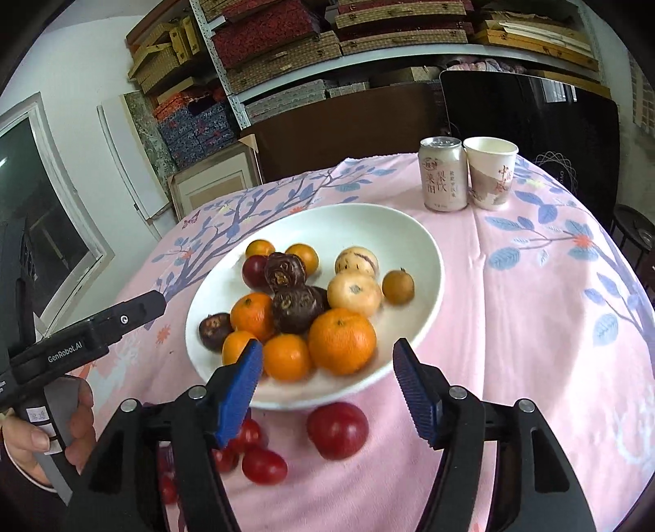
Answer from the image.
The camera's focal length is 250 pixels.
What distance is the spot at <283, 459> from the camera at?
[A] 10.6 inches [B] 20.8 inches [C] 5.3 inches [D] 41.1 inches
[C]
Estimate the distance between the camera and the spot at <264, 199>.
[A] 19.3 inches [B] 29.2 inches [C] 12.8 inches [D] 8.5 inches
[A]
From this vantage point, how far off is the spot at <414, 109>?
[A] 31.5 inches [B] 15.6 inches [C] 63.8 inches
[A]
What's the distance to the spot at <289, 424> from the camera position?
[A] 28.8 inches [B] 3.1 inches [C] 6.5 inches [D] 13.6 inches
[C]
